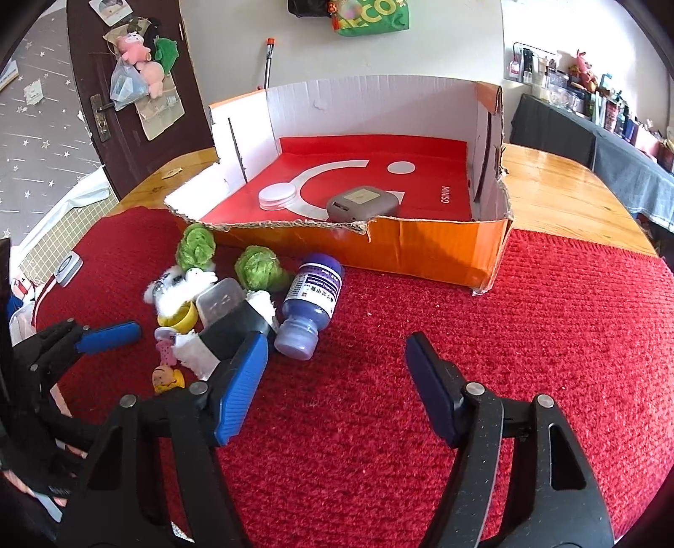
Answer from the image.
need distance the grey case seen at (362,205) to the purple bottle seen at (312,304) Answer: Just about 0.093 metres.
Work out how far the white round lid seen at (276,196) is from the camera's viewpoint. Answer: I'd estimate 0.236 metres.
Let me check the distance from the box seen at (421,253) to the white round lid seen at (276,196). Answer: I'd say 0.157 metres.
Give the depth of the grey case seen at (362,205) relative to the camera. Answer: I'd say 0.188 metres.
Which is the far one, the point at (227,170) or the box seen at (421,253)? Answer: The farther one is the point at (227,170).
